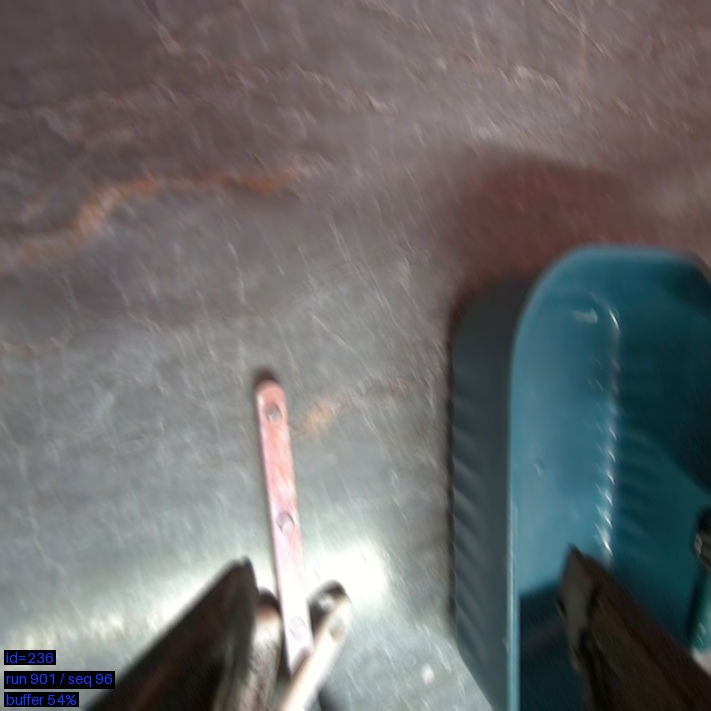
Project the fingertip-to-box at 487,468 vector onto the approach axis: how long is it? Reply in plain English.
It's 78 mm.

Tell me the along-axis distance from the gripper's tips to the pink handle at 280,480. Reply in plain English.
Looks like 69 mm.

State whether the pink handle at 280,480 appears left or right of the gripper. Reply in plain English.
Left, I think.

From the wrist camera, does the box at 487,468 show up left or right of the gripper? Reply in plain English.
My answer: right.

